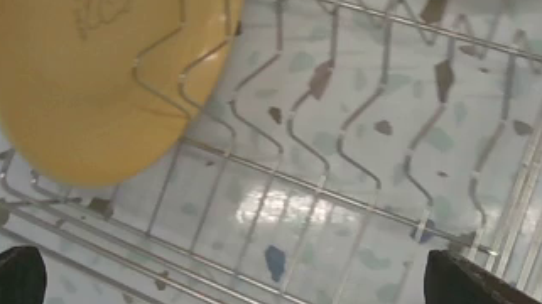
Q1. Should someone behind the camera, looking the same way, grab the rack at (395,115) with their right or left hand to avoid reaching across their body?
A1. right

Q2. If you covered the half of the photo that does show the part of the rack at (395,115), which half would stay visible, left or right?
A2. left

